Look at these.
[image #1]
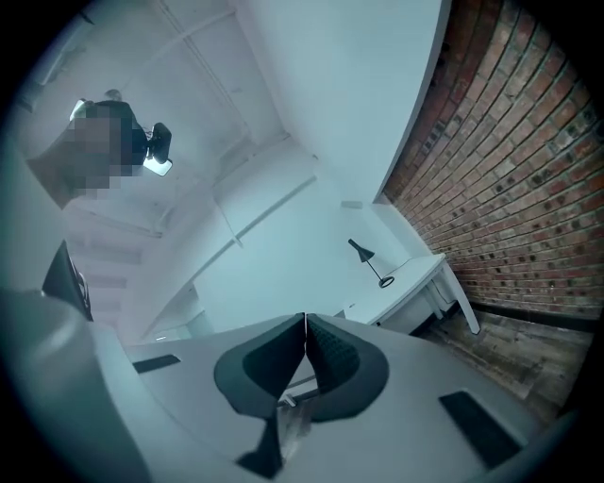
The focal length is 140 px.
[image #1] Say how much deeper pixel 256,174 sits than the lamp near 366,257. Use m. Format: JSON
{"value_m": 0.60}

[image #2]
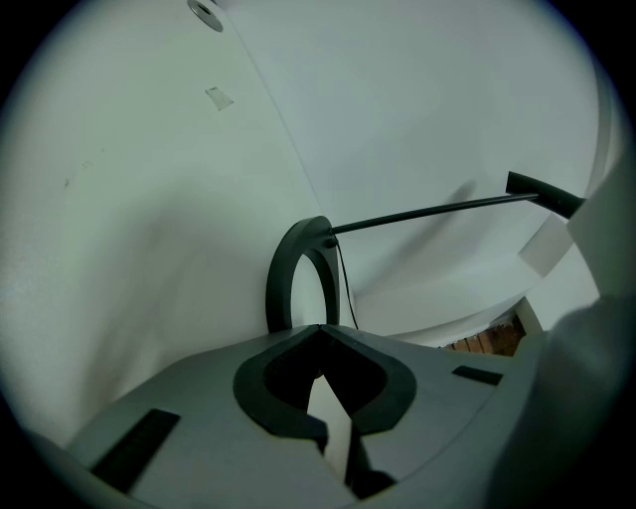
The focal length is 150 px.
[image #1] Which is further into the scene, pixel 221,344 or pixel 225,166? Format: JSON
{"value": "pixel 225,166"}

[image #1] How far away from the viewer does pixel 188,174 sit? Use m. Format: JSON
{"value_m": 1.48}

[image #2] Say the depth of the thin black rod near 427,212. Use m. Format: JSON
{"value_m": 0.17}

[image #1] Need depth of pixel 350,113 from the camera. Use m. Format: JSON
{"value_m": 0.68}

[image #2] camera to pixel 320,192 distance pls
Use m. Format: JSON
{"value_m": 0.27}

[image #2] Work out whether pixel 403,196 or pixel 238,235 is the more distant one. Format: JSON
{"value": "pixel 403,196"}

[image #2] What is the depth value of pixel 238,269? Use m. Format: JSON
{"value_m": 0.08}

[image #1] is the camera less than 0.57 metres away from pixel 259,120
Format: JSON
{"value": false}

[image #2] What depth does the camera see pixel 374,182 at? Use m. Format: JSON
{"value_m": 0.25}

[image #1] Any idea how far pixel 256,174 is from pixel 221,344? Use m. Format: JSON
{"value_m": 1.98}

